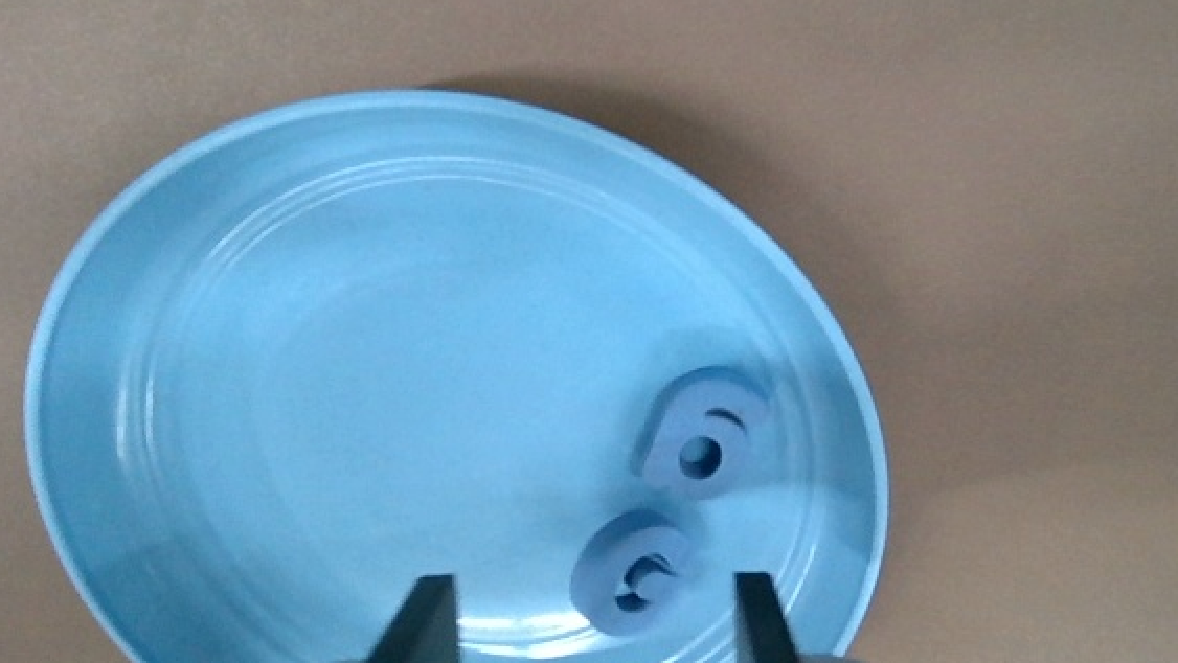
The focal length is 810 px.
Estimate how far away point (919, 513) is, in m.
0.215
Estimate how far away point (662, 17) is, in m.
0.171
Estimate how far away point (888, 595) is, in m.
0.226
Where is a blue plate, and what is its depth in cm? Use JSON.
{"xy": [289, 417], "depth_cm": 20.4}
